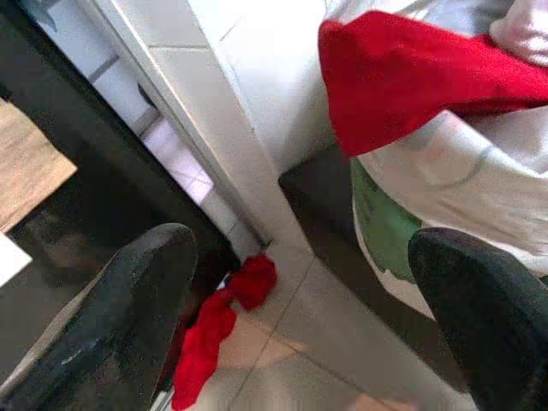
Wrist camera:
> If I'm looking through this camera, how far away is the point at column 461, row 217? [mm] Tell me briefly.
Around 199 millimetres.
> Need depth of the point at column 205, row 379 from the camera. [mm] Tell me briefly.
Depth: 774 millimetres.
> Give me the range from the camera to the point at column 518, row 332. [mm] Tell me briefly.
The depth is 60 millimetres.
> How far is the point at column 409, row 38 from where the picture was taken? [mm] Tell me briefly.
Somewhere near 178 millimetres.
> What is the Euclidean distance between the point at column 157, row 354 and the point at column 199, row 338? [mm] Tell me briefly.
roughly 777 millimetres
